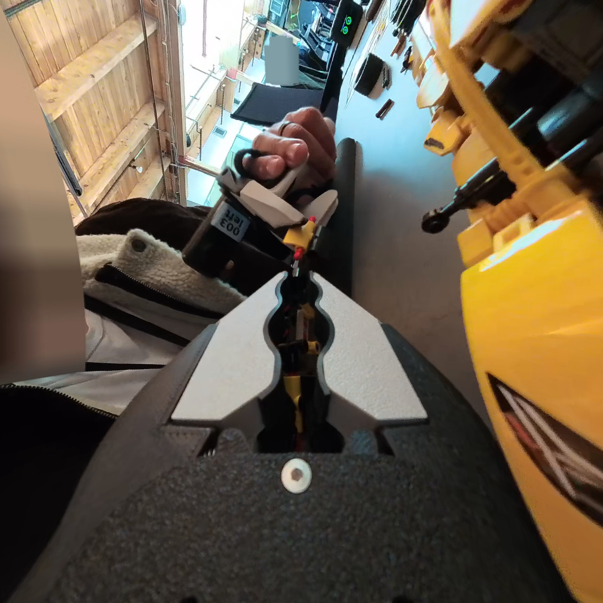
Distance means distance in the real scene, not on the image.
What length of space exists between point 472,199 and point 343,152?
32.6cm

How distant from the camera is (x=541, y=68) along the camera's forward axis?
0.078m

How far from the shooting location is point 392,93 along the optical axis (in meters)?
0.279

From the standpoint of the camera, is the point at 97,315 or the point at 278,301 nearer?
the point at 278,301

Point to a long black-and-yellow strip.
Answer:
(298, 329)

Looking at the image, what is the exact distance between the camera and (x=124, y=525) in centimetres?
4.3

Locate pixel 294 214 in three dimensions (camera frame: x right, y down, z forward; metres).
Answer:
(-0.004, -0.052, 0.153)

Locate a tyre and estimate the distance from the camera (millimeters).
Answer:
(372, 76), 347 millimeters

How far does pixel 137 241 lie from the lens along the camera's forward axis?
321mm

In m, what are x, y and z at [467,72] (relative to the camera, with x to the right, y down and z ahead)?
(0.038, -0.053, 0.058)

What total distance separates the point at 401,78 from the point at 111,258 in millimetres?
400

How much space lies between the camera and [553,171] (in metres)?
0.051

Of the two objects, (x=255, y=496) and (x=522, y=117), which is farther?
(x=522, y=117)

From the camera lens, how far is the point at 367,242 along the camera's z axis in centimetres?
22.7

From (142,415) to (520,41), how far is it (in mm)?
149

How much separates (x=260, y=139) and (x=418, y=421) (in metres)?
0.212

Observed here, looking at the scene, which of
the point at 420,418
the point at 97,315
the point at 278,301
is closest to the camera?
the point at 420,418

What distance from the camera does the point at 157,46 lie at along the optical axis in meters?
4.065

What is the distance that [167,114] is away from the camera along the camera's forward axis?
4830mm

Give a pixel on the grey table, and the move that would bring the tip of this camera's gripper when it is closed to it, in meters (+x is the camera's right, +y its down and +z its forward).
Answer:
(391, 293), offset (0.061, 0.010, 0.017)
